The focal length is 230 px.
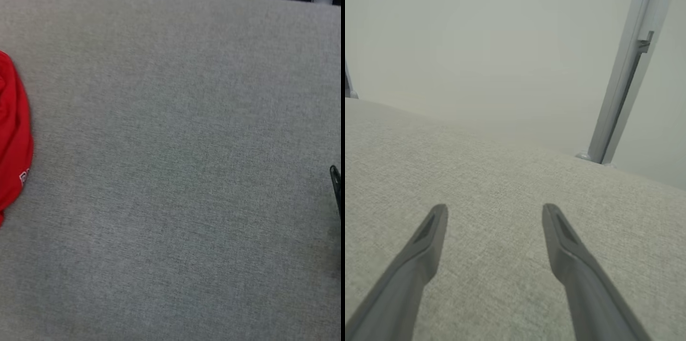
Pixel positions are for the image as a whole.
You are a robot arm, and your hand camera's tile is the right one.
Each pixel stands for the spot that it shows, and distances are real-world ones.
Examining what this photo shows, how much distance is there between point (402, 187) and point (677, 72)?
51.2 centimetres

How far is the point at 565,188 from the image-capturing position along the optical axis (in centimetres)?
20.8

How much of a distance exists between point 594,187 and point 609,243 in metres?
0.076

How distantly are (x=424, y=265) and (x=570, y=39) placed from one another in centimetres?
57.1

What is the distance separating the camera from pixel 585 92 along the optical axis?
1.832 ft

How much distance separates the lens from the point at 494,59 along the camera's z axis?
622 millimetres

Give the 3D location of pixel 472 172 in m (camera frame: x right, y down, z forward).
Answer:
(-0.040, 0.002, 0.211)

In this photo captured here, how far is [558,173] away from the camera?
234 millimetres

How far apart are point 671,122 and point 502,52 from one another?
1.343ft

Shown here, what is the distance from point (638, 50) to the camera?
487mm

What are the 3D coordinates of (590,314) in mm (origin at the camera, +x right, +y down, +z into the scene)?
(20, 38, 61)

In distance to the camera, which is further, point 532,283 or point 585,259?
point 532,283

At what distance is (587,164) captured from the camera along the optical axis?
0.885 feet

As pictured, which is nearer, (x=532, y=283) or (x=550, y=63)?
(x=532, y=283)

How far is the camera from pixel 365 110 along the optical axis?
0.373m

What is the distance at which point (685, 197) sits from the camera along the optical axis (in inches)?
9.29

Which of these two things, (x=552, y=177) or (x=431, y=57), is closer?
(x=552, y=177)
